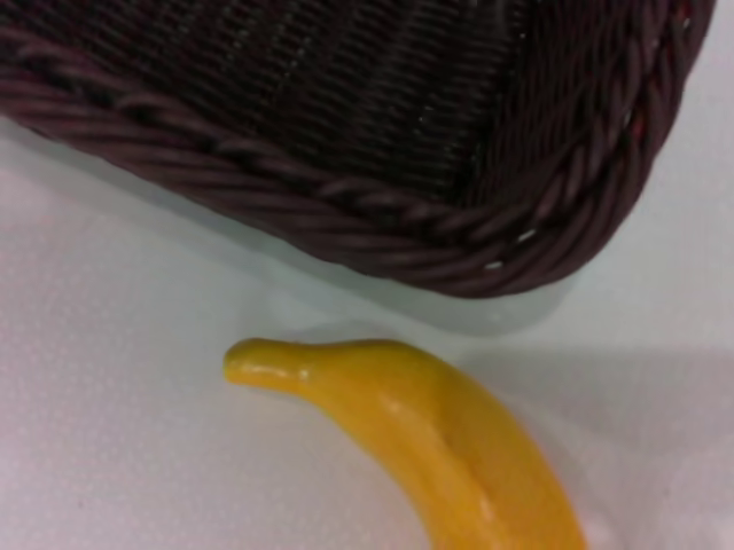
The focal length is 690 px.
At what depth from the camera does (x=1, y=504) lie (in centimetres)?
19.8

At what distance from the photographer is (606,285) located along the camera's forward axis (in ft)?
0.805

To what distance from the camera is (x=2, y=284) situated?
22.2cm

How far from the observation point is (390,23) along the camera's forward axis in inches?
10.12

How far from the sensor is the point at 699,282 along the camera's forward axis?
0.818ft

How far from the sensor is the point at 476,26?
26.0 centimetres

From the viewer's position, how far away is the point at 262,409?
215 mm

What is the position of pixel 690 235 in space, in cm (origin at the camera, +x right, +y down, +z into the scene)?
(11.5, -1.5, 25.6)

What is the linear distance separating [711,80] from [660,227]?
0.240 feet

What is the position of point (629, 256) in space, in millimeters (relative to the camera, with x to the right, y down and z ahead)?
(91, -7, 250)

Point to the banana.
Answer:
(437, 437)

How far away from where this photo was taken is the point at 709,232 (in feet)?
0.843
